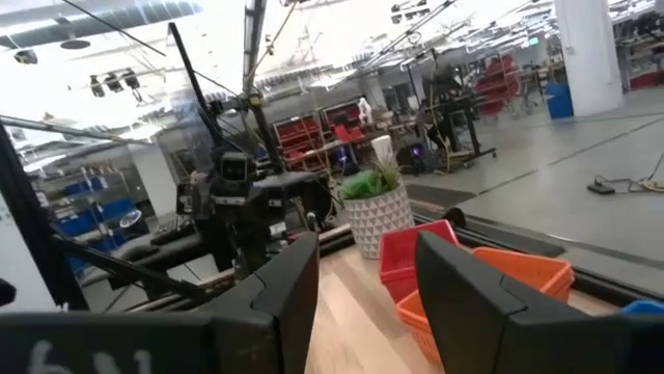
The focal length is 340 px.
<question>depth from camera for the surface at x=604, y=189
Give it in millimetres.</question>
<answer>The depth is 2459 millimetres.</answer>
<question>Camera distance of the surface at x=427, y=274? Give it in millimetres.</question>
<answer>I'd estimate 99 millimetres.</answer>
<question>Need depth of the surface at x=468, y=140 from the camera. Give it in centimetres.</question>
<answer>Its depth is about 458.6 centimetres.</answer>
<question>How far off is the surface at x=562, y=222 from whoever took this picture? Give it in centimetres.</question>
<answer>I'd estimate 218.2 centimetres.</answer>
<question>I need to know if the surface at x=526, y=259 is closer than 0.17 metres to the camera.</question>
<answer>No</answer>
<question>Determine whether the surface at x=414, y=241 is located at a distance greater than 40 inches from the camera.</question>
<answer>No</answer>
